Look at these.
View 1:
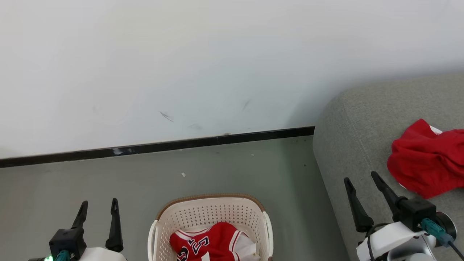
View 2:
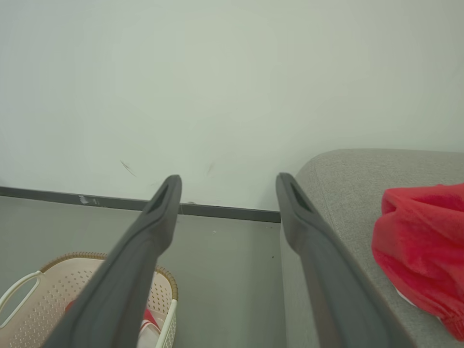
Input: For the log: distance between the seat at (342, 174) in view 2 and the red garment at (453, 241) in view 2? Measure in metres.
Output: 0.207 m
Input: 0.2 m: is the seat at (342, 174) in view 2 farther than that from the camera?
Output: yes
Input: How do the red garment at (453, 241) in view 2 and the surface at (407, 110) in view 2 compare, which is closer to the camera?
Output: the red garment at (453, 241) in view 2
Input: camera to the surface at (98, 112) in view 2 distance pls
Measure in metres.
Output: 0.606 m
